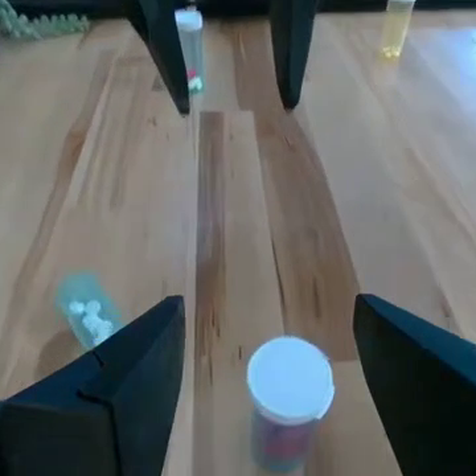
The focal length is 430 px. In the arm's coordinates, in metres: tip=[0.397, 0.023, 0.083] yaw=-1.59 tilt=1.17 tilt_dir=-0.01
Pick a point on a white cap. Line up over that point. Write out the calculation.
White cap: pixel (290, 374)
Going straight down, the gripper lands at: (271, 371)
Gap right in the picture ≈ 0.006 m
Gap up in the picture ≈ -0.002 m
Picture right, in the arm's axes = (cos(yaw), sin(yaw)) = (cos(-1.59), sin(-1.59)) = (-0.019, -1.000)
Picture up, in the arm's axes = (-sin(yaw), cos(yaw)) = (1.000, -0.019)
Move = gap right × picture right + gap up × picture up = 0.006 × (-0.019, -1.000) + (-0.002) × (1.000, -0.019) = (-0.002, -0.006) m
Goal = tip + move = (0.397, 0.023) + (-0.002, -0.006) = (0.395, 0.017) m
Distance to move = √((-0.002)² + (-0.006)²) = 0.006 m
Lined up before moving (within 0.02 m)? 0.006 < 0.02, so yes
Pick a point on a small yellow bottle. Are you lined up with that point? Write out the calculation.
Small yellow bottle: pixel (390, 40)
Going straight down, the gripper lands at: (271, 371)
Gap right in the picture ≈ 0.138 m
Gap up in the picture ≈ 0.371 m
Picture right, in the arm's axes = (cos(yaw), sin(yaw)) = (cos(-1.59), sin(-1.59)) = (-0.019, -1.000)
Picture up, in the arm's axes = (-sin(yaw), cos(yaw)) = (1.000, -0.019)
Move = gap right × picture right + gap up × picture up = 0.138 × (-0.019, -1.000) + 0.371 × (1.000, -0.019) = (0.368, -0.145) m
Goal = tip + move = (0.397, 0.023) + (0.368, -0.145) = (0.765, -0.122) m
Distance to move = √(0.368² + (-0.145)²) = 0.396 m
Lined up (within 0.02 m)? 0.396 ≥ 0.02, so no
